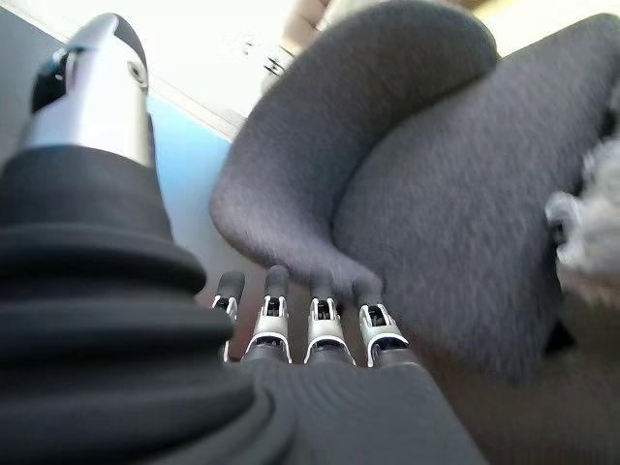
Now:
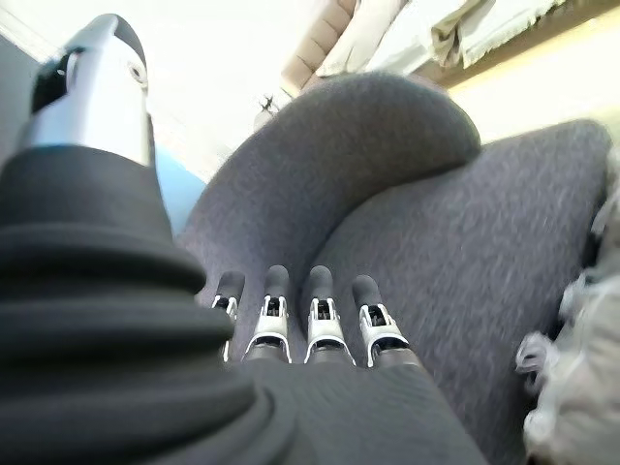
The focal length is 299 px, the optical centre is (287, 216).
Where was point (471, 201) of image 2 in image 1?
[493, 104]
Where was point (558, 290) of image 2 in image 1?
[578, 157]
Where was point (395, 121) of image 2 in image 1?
[413, 43]
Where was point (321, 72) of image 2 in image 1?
[319, 26]
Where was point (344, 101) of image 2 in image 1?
[360, 31]
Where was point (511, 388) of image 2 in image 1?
[542, 238]
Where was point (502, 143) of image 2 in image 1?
[518, 48]
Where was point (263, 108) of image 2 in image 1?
[269, 70]
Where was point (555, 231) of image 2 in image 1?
[574, 109]
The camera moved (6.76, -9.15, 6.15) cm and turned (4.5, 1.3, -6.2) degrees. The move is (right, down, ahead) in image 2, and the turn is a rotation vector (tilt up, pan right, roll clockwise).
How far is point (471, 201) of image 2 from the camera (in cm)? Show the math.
Match in image 1: (493, 104)
Lens distortion: small
Corrected for the turn = (493, 104) rotated by (-4.5, -1.3, 6.2) degrees = (488, 153)
Disparity in y = 153 - 201 = -48 px
Pixels from centre = 153 - 216 = -63 px
Depth = (focal length × move down - pixels from centre × move ahead) / disparity = (299 × (-9.15) - (-63) × 6.15) / (-48) = (-2735.85 - (-387.45)) / (-48) = -2348.4 / (-48) = 48.9 cm
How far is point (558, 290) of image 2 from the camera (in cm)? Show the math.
Match in image 1: (578, 157)
Lens distortion: too large to triangulate
Depth by eye ≈ 36.9 cm
